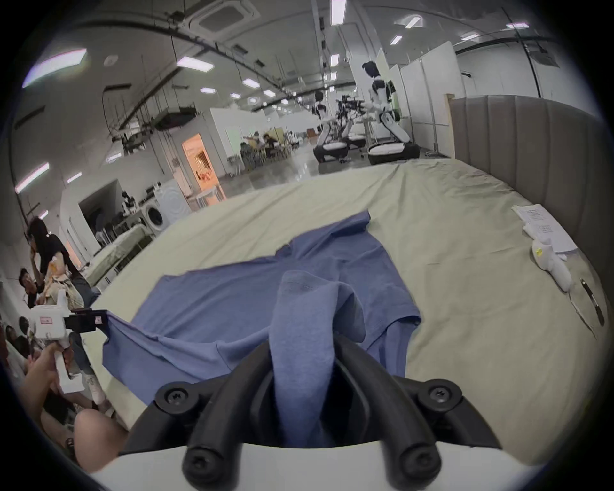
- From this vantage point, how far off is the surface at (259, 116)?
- 6.622 meters.
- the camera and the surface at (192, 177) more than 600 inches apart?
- Nope.
